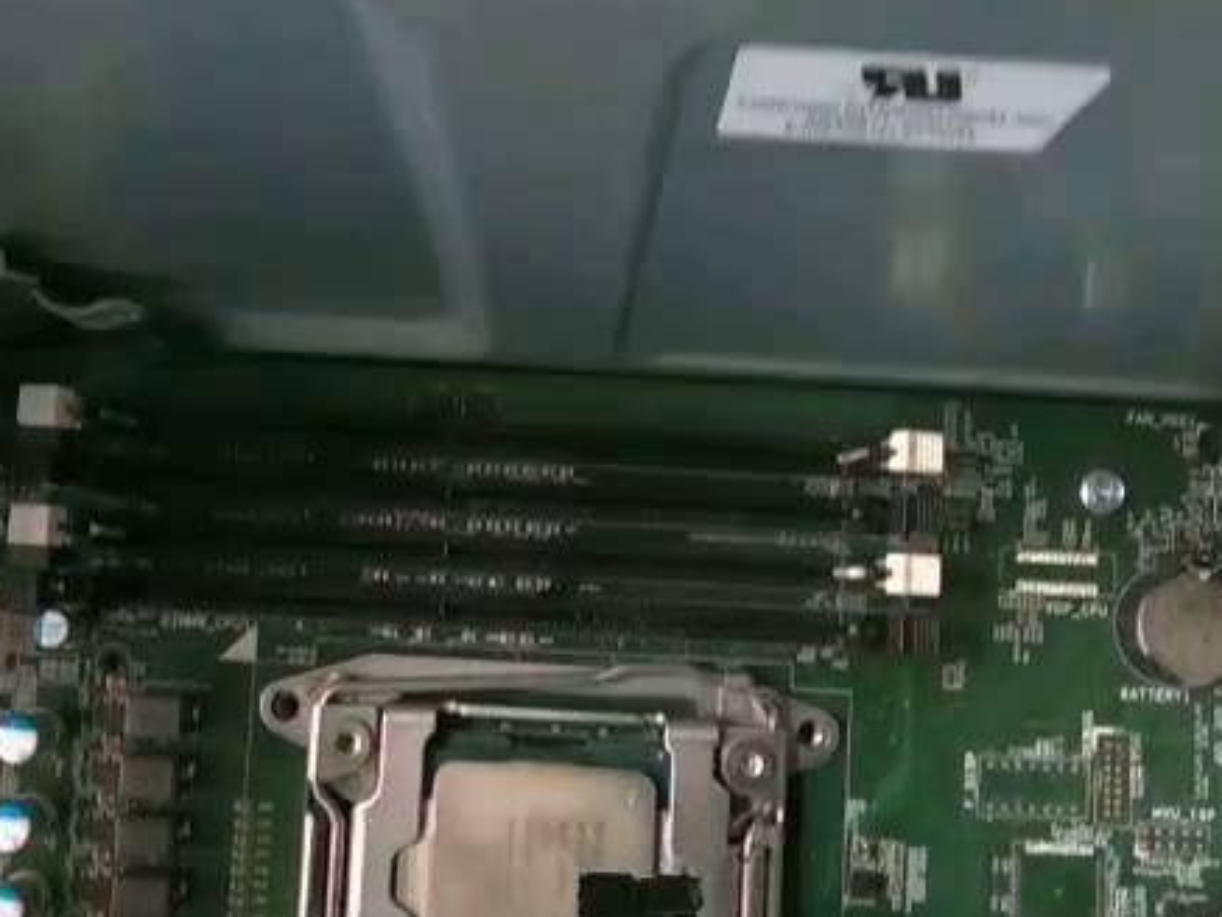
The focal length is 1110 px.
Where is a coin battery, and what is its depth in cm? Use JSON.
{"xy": [1181, 624], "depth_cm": 19.4}
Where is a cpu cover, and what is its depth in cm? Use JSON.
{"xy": [339, 773], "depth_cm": 19.1}
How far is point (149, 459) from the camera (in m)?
0.200
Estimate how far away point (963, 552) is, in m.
0.201
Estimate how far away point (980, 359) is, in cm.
18.5
